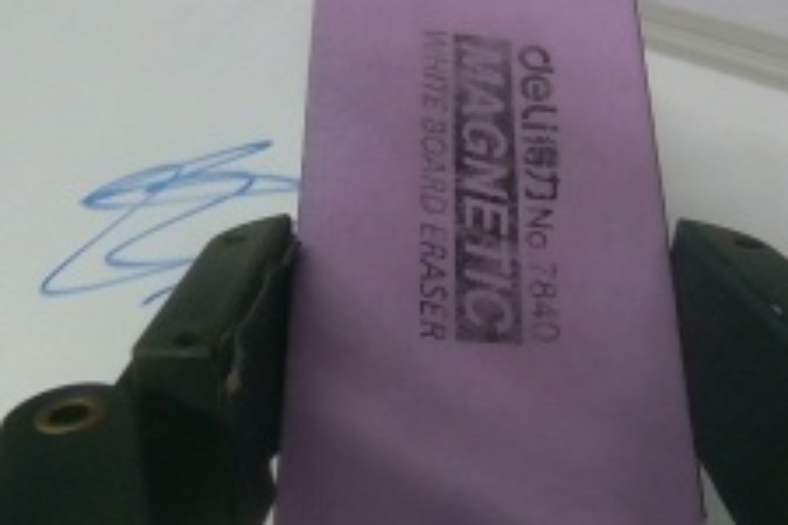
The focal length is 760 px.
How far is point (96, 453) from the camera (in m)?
0.06
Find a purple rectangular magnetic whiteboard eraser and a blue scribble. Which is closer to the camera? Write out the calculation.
Purple rectangular magnetic whiteboard eraser: at (492, 481), depth ~ 8.4 cm
Blue scribble: at (173, 194), depth ~ 23.6 cm
Depths: 8.4 < 23.6
Closer to the camera: purple rectangular magnetic whiteboard eraser
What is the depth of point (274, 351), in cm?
8.6
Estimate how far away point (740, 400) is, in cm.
8.0
